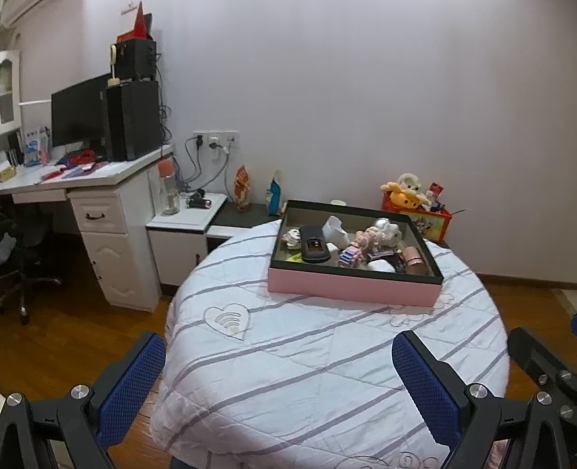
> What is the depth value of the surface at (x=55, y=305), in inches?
46.0 in
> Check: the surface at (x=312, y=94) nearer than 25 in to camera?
no
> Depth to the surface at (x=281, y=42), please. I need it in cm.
107.5 cm
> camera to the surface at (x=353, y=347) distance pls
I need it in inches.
13.2 in
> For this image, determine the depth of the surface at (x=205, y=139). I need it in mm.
1325 mm
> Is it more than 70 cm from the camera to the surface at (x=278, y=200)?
yes
